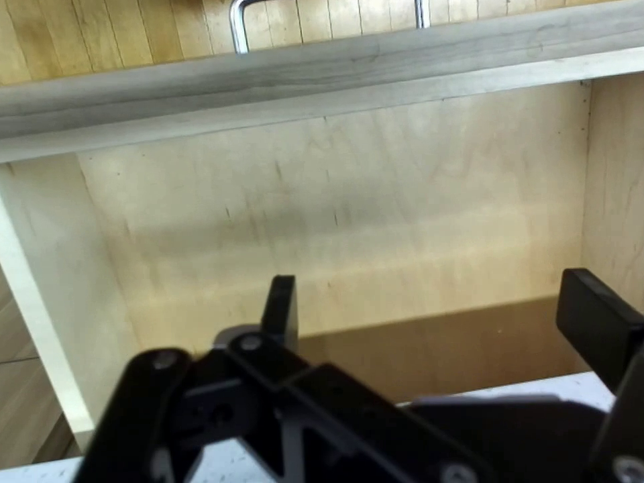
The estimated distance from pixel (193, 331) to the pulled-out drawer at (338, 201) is 14.8 centimeters.
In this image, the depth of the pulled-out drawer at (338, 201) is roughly 34.2 centimeters.
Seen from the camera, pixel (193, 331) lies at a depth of 37.4 centimeters.
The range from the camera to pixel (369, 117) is 32.0 centimeters.
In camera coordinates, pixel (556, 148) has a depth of 33.6 centimeters.
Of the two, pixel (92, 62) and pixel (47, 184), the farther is pixel (92, 62).
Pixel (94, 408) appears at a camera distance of 29.5 centimeters.
